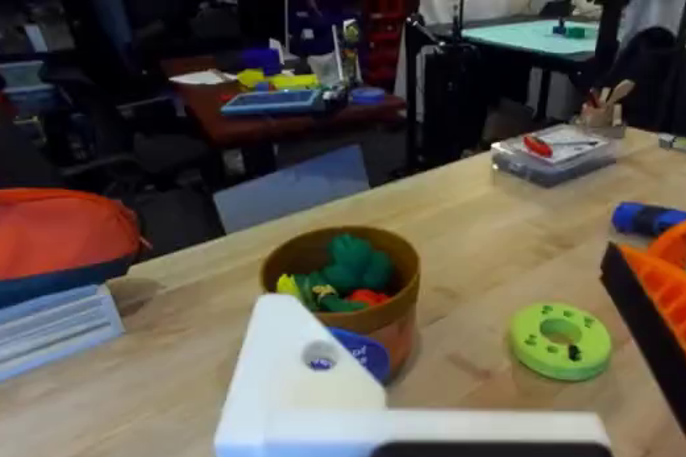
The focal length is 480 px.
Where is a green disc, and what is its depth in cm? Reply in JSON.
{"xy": [561, 344], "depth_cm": 45.1}
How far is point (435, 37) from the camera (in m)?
2.285
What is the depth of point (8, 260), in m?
0.440
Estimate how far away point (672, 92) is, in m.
1.530
